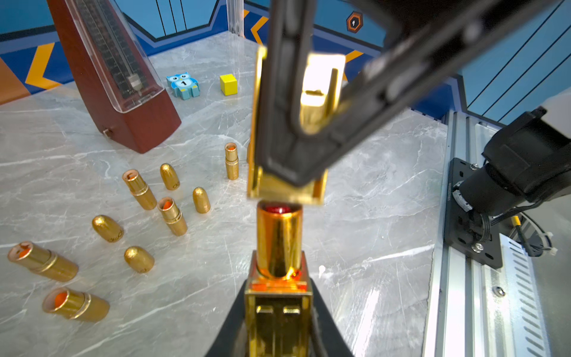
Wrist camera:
Do you know how far the fingertips are from the bullet-shaped gold cap at pixel 169,176?
24 cm
How far in front of the tool tip does the metronome at pixel 125,98 sit along the approach axis, ignoring sideways offset?
23 cm
How far above or below the gripper's pointing line does the metronome at pixel 125,98 sit in the in-hand camera?
Up 5 cm
Work out how far left or right the metronome at pixel 125,98 is from the claw.
Left 21 cm
